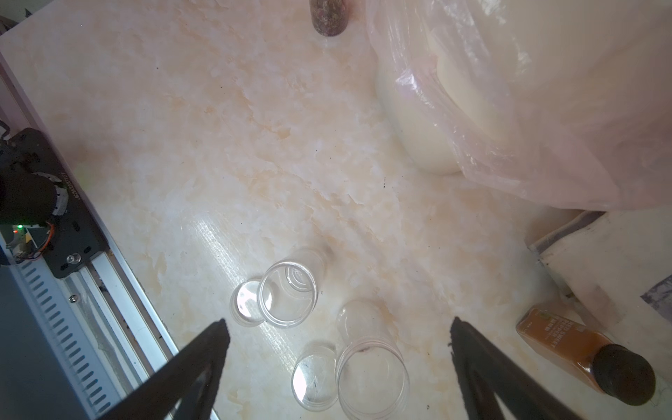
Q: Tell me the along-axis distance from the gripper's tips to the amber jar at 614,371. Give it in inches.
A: 2.6 inches forward.
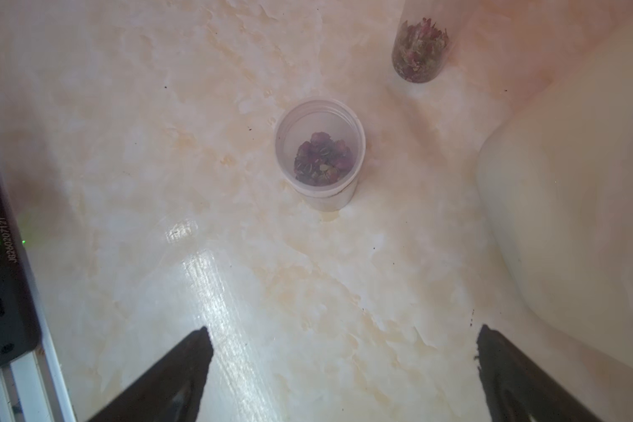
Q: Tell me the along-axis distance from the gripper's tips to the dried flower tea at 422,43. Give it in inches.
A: 8.5 inches forward.
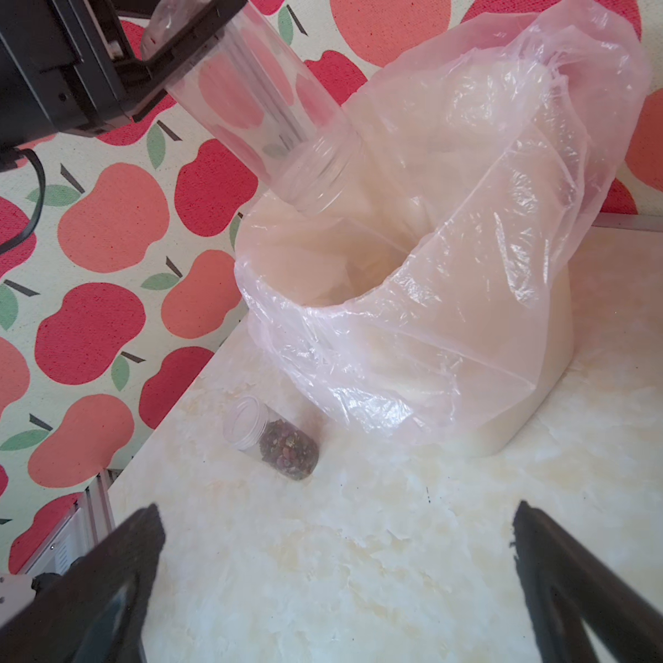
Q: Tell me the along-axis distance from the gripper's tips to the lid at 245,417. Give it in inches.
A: 10.4 inches forward.
